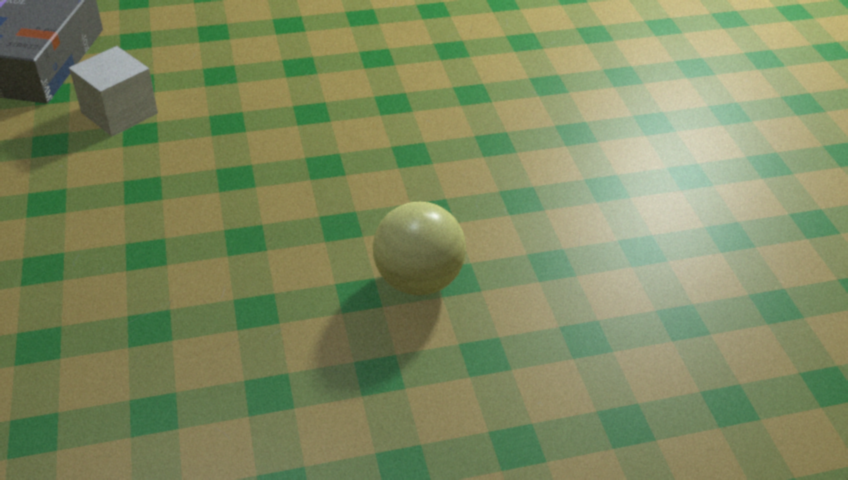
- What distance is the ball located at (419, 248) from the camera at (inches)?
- 15.2 inches
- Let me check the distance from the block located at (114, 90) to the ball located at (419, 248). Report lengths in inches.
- 7.5 inches
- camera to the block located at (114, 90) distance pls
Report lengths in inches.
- 18.6 inches
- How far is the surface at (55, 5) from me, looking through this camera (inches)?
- 20.5 inches
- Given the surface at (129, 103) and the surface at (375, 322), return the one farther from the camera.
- the surface at (129, 103)
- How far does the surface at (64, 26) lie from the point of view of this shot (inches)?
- 20.0 inches
